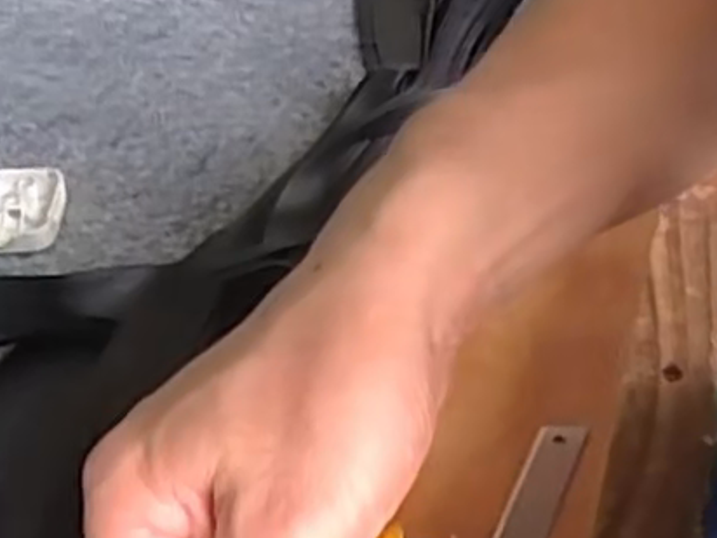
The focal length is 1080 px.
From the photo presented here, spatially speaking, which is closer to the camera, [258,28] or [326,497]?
[326,497]

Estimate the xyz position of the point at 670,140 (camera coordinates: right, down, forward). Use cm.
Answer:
(9.2, -3.8, 31.8)

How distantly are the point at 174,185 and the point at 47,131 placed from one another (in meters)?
0.08

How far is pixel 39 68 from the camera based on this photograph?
0.56 meters

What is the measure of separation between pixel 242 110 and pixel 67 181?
92mm

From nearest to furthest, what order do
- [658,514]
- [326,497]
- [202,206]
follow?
[326,497] → [658,514] → [202,206]

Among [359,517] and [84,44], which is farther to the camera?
[84,44]

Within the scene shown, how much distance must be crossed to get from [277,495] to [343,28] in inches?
15.99

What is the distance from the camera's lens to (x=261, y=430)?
0.23m

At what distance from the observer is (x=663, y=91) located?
1.009ft

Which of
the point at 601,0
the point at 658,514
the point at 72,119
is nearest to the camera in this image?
the point at 601,0

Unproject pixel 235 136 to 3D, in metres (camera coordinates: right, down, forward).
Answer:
(-0.058, -0.062, 0.515)

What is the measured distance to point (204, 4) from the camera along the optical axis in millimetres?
616

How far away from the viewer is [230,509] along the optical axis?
0.23 m

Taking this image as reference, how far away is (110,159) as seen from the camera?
500mm

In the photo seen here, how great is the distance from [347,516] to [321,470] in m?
0.01

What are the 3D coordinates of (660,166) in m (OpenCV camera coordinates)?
(0.090, -0.031, 0.319)

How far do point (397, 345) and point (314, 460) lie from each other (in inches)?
1.26

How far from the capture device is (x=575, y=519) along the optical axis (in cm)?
41.7

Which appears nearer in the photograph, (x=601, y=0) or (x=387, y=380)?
(x=387, y=380)

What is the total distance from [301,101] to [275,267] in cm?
15.9

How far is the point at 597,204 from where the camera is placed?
0.30 metres

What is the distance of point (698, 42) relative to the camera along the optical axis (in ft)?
1.03
